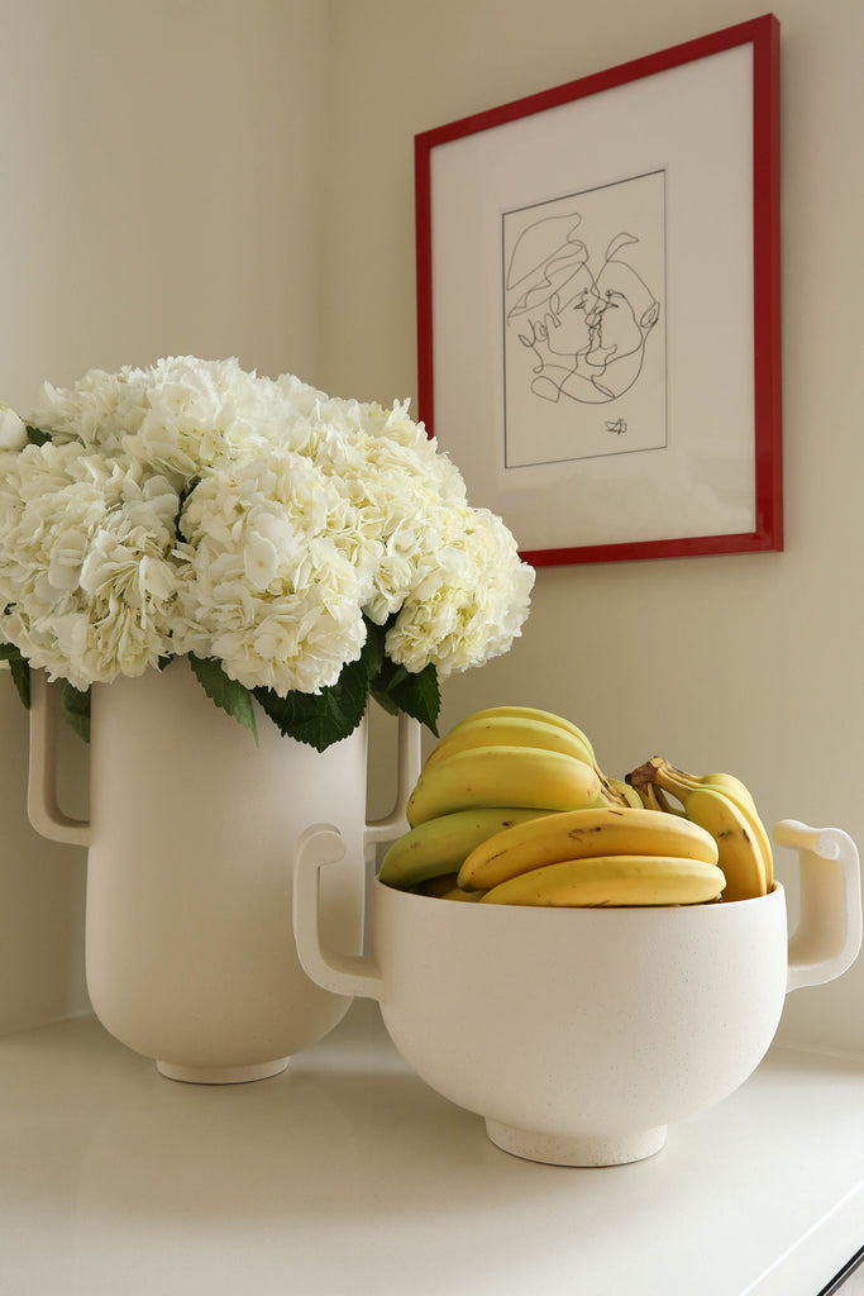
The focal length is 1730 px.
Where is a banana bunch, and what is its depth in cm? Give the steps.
Position in the image: (571, 823)
Edge pixels: (407, 808), (768, 847)
Apparent size = sqrt((768 - 407)^2 + (847 - 808)^2) = 363 px
Actual size ≈ 26.8 cm
Distance = focal length * actual size / apparent size = 1730 * 26.8 / 363 = 127.7 cm
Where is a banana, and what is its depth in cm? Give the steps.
Position in the image: (583, 843)
Edge pixels: (467, 858), (707, 832)
Apparent size = sqrt((707 - 467)^2 + (858 - 832)^2) = 241 px
Actual size ≈ 17.0 cm
Distance = focal length * actual size / apparent size = 1730 * 17.0 / 241 = 122.0 cm
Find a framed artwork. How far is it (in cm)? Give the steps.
Position in the image: (612, 306)
Edge pixels: (597, 558), (625, 65)
Apparent size = sqrt((625 - 597)^2 + (558 - 65)^2) = 494 px
Actual size ≈ 47.1 cm
Distance = focal length * actual size / apparent size = 1730 * 47.1 / 494 = 164.9 cm
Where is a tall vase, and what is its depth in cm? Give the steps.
Position in the image: (208, 870)
Edge pixels: (168, 667), (247, 1080)
Apparent size = sqrt((247 - 168)^2 + (1080 - 667)^2) = 420 px
Actual size ≈ 34.0 cm
Distance = focal length * actual size / apparent size = 1730 * 34.0 / 420 = 140.0 cm
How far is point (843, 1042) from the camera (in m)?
1.505
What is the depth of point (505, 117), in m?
1.745
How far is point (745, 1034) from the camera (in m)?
1.223
